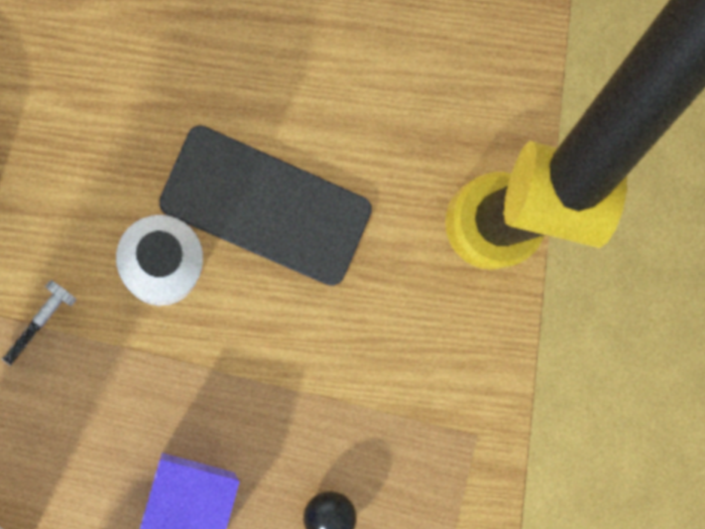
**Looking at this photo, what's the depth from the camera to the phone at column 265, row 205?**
Maybe 86.9 cm.

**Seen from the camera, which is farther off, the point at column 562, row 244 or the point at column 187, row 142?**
That's the point at column 562, row 244.

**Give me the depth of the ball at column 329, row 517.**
It's roughly 82.8 cm from the lens.

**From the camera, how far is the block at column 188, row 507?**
Around 79.7 cm.

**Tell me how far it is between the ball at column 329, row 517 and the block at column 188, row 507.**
They're about 10.2 cm apart.

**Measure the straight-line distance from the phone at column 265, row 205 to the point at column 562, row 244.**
Around 90.6 cm, point to point.

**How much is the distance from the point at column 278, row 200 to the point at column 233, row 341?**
Straight line: 11.0 cm.

